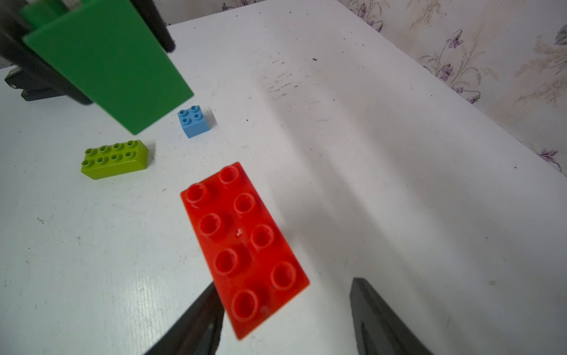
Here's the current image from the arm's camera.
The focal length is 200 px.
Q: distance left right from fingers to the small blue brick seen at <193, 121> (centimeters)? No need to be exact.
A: 13 centimeters to the left to line up with the small blue brick seen at <193, 121>.
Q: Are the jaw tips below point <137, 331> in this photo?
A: No.
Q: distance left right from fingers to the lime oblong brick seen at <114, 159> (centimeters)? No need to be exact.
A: 21 centimeters to the left to line up with the lime oblong brick seen at <114, 159>.
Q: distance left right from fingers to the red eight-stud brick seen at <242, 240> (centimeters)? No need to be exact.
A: 2 centimeters to the left to line up with the red eight-stud brick seen at <242, 240>.
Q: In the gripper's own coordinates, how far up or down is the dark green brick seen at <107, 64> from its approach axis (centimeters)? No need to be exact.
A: The gripper's vertical error to the dark green brick seen at <107, 64>, expressed in its own frame, is 9 centimeters up.
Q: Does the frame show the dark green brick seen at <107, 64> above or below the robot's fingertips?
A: In the frame, the dark green brick seen at <107, 64> is above the robot's fingertips.
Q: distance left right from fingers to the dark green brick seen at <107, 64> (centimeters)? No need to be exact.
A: 6 centimeters to the left to line up with the dark green brick seen at <107, 64>.
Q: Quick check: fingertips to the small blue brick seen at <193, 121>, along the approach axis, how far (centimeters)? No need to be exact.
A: Estimated 21 centimeters.
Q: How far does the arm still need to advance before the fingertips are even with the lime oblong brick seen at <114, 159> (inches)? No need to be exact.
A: Looks like 6 inches.
